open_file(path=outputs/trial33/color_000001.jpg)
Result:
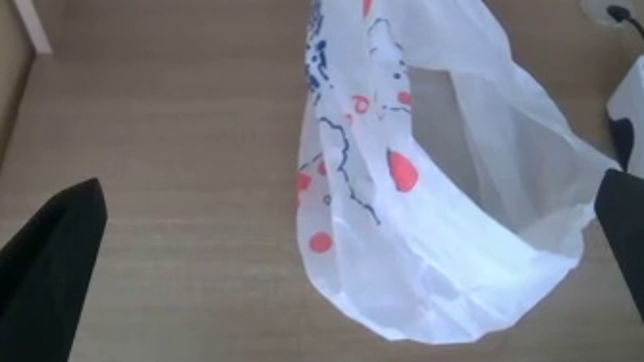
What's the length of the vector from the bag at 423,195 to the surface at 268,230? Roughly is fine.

160 mm.

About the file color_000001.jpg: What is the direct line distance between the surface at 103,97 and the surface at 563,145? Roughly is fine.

408 mm.

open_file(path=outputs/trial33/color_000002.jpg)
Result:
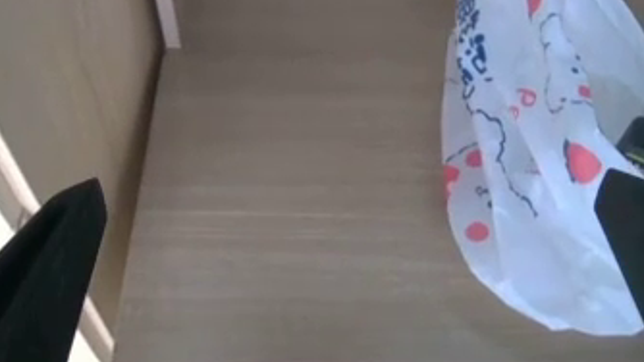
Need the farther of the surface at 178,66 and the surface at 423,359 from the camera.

The surface at 178,66.

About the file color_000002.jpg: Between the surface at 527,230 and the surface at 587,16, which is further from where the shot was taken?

The surface at 587,16.

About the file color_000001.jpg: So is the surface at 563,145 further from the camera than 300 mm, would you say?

Yes.

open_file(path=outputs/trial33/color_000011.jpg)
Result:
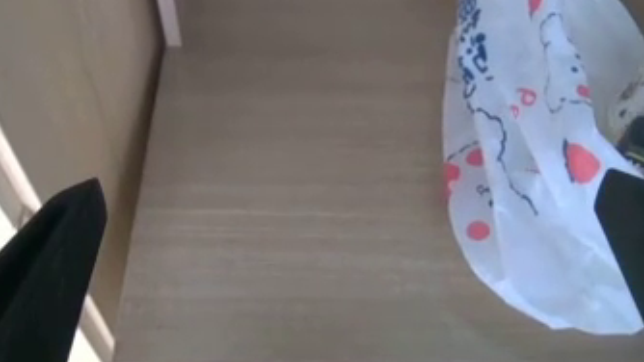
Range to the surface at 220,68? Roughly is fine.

635 mm.

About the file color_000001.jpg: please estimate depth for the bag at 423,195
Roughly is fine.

406 mm.

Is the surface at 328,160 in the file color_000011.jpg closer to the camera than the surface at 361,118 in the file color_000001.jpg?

No.

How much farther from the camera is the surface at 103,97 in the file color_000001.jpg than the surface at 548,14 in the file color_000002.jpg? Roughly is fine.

134 mm.

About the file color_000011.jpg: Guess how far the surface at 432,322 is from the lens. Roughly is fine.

479 mm.

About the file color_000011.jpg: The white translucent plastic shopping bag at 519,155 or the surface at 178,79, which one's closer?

The white translucent plastic shopping bag at 519,155.

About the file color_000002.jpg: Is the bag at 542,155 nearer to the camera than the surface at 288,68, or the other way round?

The bag at 542,155.

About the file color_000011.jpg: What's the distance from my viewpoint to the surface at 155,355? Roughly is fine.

450 mm.

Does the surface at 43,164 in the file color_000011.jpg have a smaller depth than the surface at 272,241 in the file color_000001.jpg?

Yes.

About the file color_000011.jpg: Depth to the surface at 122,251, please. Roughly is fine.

535 mm.

